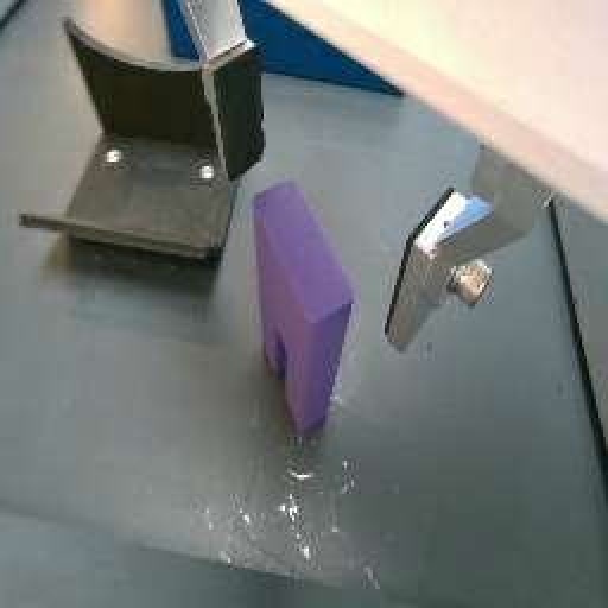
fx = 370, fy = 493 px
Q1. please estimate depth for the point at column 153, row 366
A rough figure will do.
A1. 0.23 m

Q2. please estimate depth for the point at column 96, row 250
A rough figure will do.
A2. 0.27 m

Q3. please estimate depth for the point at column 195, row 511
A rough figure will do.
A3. 0.20 m

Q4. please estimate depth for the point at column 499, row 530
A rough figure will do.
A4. 0.20 m

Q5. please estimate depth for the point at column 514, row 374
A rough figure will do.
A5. 0.24 m

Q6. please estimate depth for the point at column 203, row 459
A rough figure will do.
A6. 0.21 m

